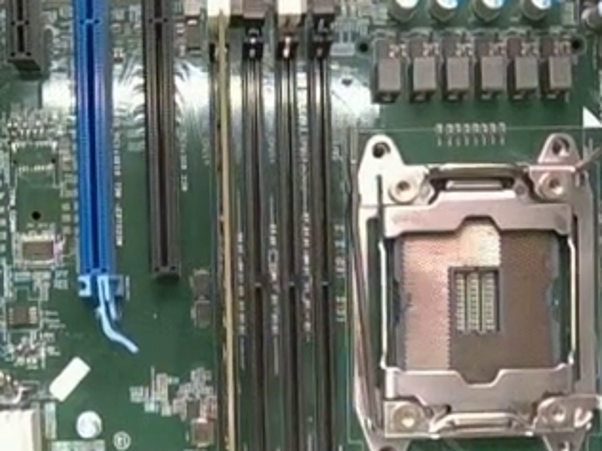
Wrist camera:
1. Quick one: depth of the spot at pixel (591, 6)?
about 252 mm
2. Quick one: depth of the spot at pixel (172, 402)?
about 226 mm
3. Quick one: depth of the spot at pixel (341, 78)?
about 242 mm
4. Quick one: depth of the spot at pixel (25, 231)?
about 227 mm
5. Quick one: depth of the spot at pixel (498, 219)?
about 236 mm
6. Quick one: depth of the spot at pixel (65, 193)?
about 229 mm
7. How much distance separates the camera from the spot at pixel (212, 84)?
about 236 mm
